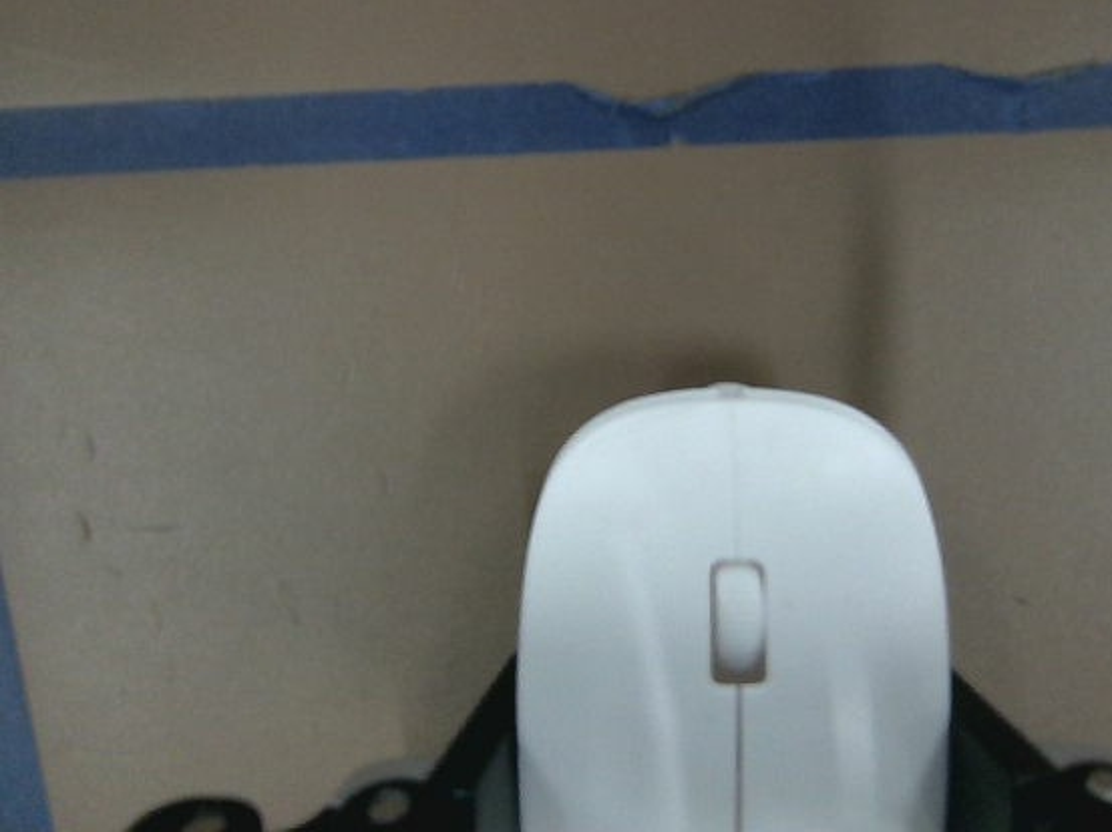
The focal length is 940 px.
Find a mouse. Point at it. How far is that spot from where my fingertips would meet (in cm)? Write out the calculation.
Where the fingertips would meet: pixel (716, 686), depth ≈ 16.0 cm
Mouse: pixel (734, 666), depth ≈ 12.6 cm
Forward = object depth - fingertip depth = 12.6 - 16.0 = -3.4 cm
Right of the fingertips ≈ 0.0 cm
Down from the fingertips ≈ -1.5 cm
Distance = sqrt(forward^2 + right^2 + down^2) = sqrt((-3.4)^2 + 0.0^2 + (-1.5)^2) = 3.7 cm
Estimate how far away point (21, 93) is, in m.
0.137
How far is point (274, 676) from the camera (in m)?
0.158
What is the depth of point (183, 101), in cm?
13.8
